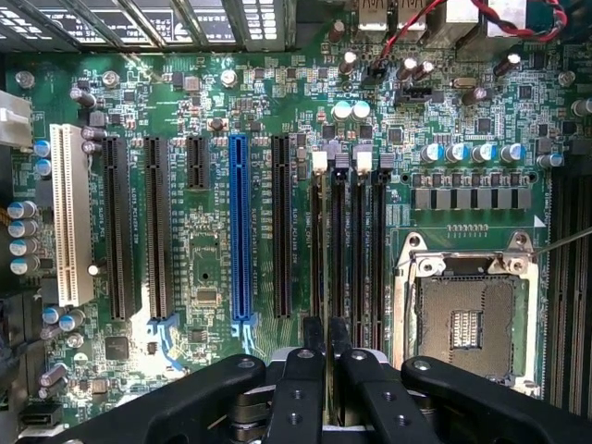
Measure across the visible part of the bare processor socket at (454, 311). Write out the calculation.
True size ≈ 7.8 cm
Opposite edges: (394, 312), (538, 311)
Apparent size = √((538 - 394)² + (312 - 311)²) = 144 px
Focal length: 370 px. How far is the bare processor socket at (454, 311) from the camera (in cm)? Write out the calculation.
Distance = focal length × true size / apparent size = 370 × 7.8 / 144 = 20.0 cm
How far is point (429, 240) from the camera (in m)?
0.189
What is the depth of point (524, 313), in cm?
19.2
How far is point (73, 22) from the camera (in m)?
0.182
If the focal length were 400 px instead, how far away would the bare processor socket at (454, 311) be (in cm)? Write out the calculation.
Distance = focal length × true size / apparent size = 400 × 7.8 / 144 = 21.7 cm
